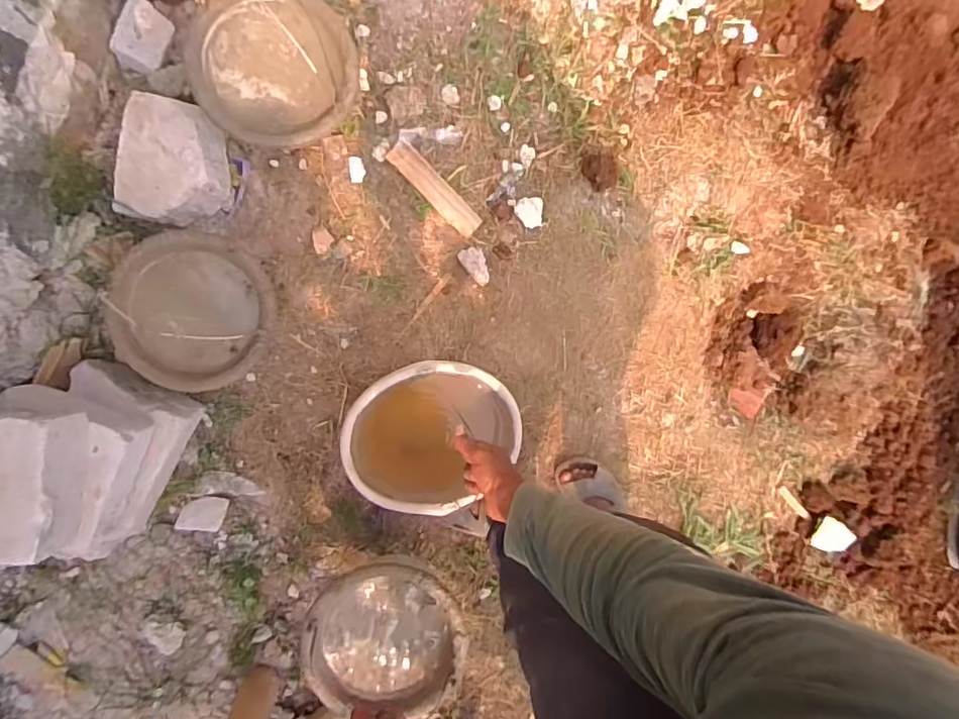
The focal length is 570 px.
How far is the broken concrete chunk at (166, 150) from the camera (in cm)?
98.3
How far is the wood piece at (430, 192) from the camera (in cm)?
109.5
